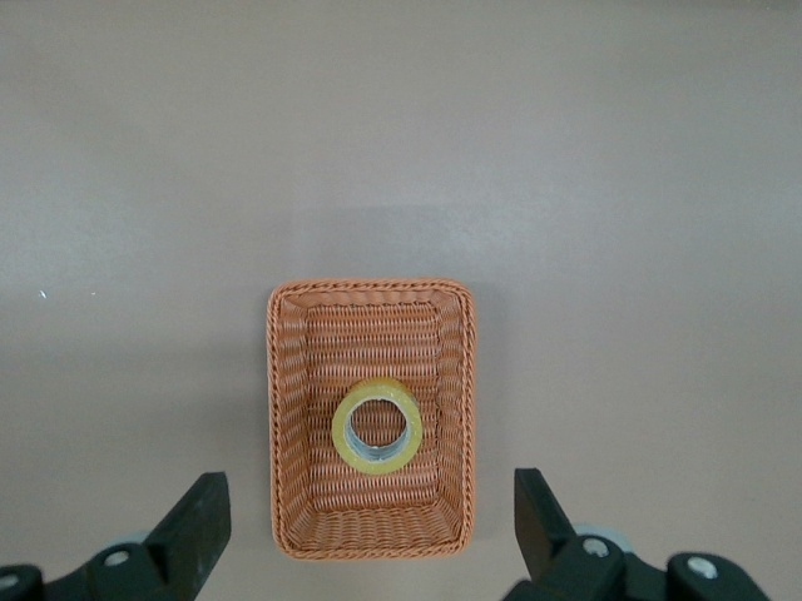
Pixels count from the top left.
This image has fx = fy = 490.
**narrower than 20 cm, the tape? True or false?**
True.

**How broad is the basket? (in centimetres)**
24.1

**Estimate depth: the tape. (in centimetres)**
59.8

